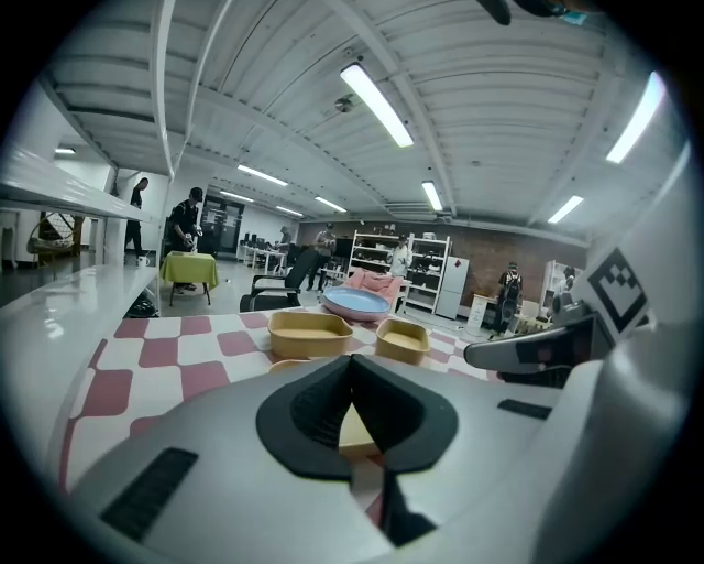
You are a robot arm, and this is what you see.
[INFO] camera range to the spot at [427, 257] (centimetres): 413.6
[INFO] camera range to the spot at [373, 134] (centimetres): 206.0
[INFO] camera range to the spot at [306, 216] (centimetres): 587.5
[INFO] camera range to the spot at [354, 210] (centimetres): 558.4
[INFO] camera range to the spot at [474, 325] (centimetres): 340.2
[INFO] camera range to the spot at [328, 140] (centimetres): 235.3
